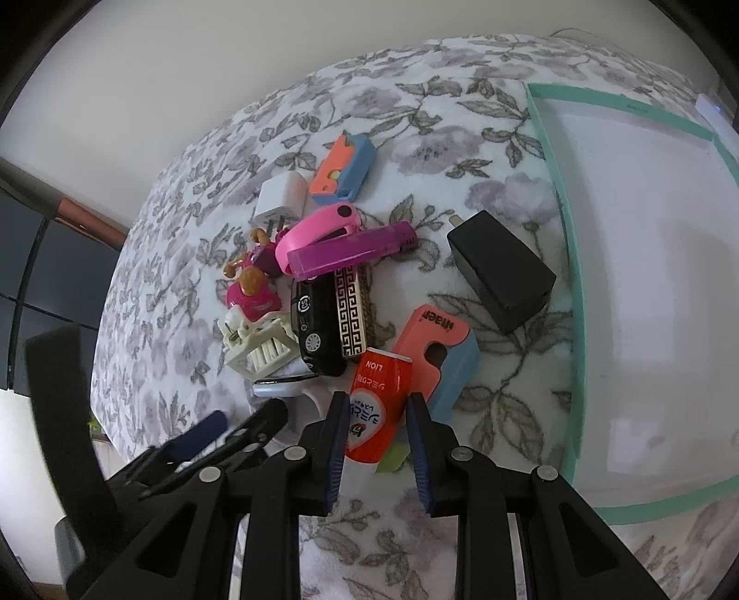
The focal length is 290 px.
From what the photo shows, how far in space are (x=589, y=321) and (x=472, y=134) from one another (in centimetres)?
17.1

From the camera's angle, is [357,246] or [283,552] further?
[357,246]

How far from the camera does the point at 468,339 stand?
5.25 inches

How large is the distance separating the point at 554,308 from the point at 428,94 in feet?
0.80

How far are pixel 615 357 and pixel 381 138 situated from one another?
25.1cm

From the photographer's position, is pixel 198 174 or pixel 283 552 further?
pixel 198 174

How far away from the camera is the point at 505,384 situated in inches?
5.45

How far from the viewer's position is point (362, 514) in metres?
0.15

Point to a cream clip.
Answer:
[261,344]

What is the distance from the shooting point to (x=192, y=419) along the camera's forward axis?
226 millimetres

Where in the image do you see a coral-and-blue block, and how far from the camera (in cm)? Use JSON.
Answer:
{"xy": [441, 351], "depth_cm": 13.9}

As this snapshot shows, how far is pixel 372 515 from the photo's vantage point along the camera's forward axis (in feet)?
0.47

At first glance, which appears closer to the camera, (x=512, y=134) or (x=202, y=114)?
(x=512, y=134)

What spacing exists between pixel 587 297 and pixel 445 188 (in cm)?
12.1

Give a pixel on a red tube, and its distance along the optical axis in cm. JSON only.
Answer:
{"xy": [375, 406], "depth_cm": 11.8}

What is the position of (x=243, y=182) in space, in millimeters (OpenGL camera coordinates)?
(-162, 178, -293)

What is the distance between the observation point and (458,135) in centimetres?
19.0

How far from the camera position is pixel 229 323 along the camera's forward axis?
0.17m

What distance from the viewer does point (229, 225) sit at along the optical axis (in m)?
0.28

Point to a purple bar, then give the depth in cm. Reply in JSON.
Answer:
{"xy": [351, 249], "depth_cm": 16.2}

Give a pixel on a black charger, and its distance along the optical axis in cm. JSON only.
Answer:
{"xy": [501, 270], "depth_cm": 11.6}

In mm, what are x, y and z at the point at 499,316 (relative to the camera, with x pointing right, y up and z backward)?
(61, 4, -129)

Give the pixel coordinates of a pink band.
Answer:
(319,229)
